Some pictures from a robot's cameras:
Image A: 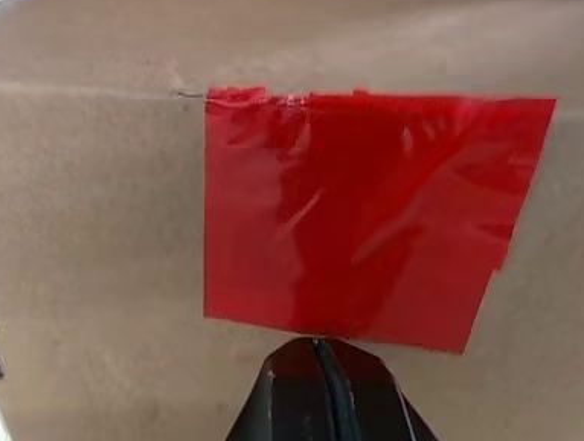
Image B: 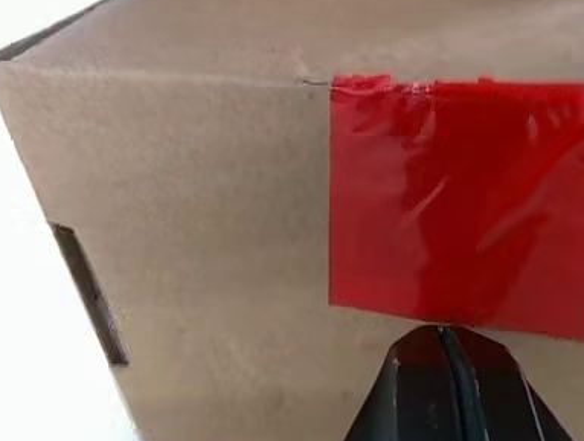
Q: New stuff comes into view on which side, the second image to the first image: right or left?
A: right
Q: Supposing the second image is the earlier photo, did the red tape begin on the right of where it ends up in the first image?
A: yes
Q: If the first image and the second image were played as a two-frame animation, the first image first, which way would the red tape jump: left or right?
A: right
